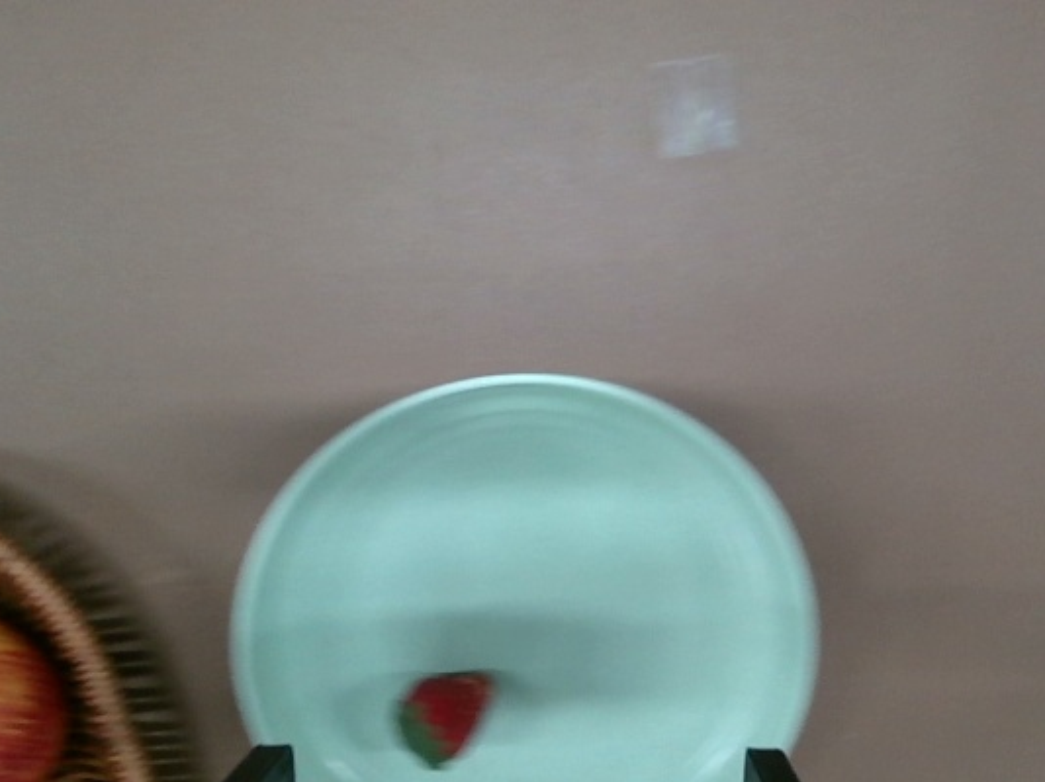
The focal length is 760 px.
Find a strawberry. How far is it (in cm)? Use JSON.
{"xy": [443, 704], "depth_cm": 26.0}
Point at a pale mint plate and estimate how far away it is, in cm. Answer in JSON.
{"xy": [552, 532], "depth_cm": 27.0}
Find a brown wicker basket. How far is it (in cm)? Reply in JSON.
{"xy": [126, 753], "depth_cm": 25.0}
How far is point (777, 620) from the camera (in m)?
0.267
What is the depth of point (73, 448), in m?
0.262
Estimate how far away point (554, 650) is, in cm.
27.9
